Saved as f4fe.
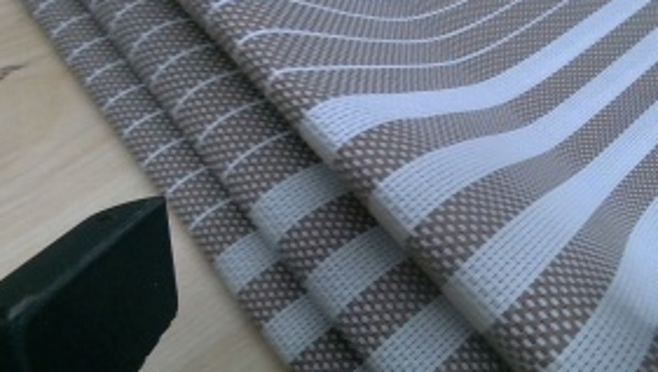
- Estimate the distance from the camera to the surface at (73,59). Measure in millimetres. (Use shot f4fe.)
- 176 mm
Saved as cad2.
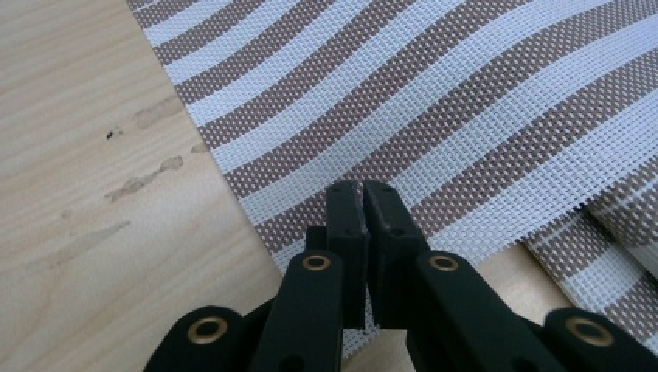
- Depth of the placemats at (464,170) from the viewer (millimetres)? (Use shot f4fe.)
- 105 mm
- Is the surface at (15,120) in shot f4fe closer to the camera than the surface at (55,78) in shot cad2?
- nope
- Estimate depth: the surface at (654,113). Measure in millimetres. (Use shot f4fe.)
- 188 mm
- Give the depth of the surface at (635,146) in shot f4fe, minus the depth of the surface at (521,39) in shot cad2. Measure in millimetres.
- 78 mm
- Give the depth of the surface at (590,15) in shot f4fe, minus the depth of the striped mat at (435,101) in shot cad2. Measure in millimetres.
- 113 mm
